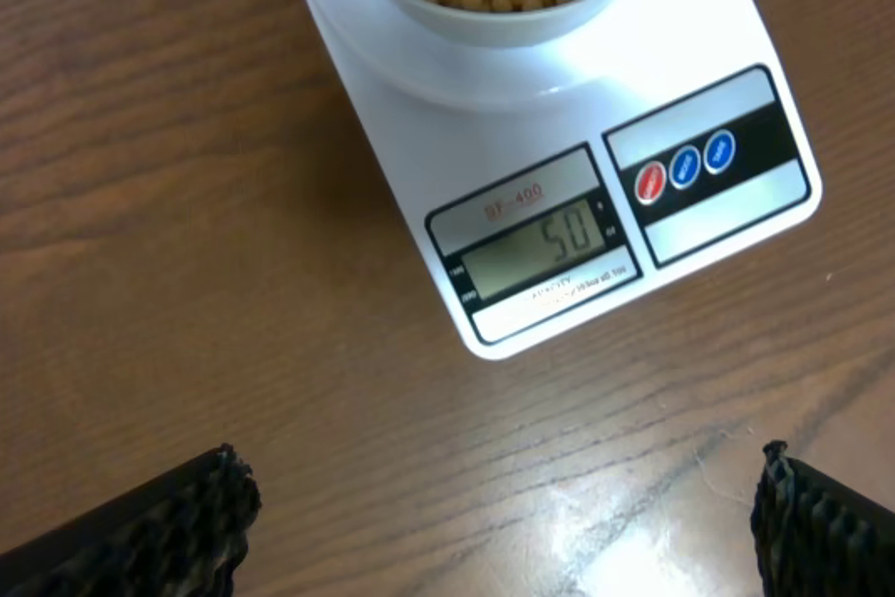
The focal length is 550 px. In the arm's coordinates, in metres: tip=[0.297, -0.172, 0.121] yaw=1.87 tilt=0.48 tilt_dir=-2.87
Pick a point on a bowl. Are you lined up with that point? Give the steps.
Bowl: at (488, 29)
Where the gripper would land: (501, 385)
Offset right in the image ≈ -0.004 m
Offset up in the image ≈ 0.108 m
Image right, in the arm's axes = (cos(yaw), sin(yaw)) = (cos(1.87), sin(1.87)) = (-0.295, 0.956)
Image up, in the arm's axes = (-sin(yaw), cos(yaw)) = (-0.956, -0.295)
Move = offset right * image right + offset up * image up = -0.004 * (-0.295, 0.956) + 0.108 * (-0.956, -0.295) = (-0.102, -0.036) m
Goal = tip + move = (0.297, -0.172) + (-0.102, -0.036) = (0.195, -0.208) m
Length of the move = sqrt((-0.102)^2 + (-0.036)^2) = 0.108 m
Lined up (within 0.02 m)? 0.108 >= 0.02, so no
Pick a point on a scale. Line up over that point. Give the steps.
Scale: at (595, 155)
Where the gripper would land: (501, 385)
Offset right in the image ≈ 0.035 m
Offset up in the image ≈ 0.089 m
Image right, in the arm's axes = (cos(yaw), sin(yaw)) = (cos(1.87), sin(1.87)) = (-0.295, 0.956)
Image up, in the arm's axes = (-sin(yaw), cos(yaw)) = (-0.956, -0.295)
Move = offset right * image right + offset up * image up = 0.035 * (-0.295, 0.956) + 0.089 * (-0.956, -0.295) = (-0.095, 0.007) m
Goal = tip + move = (0.297, -0.172) + (-0.095, 0.007) = (0.202, -0.165) m
Length of the move = sqrt((-0.095)^2 + 0.007^2) = 0.095 m
Already lined up (within 0.02 m)? 0.095 >= 0.02, so no
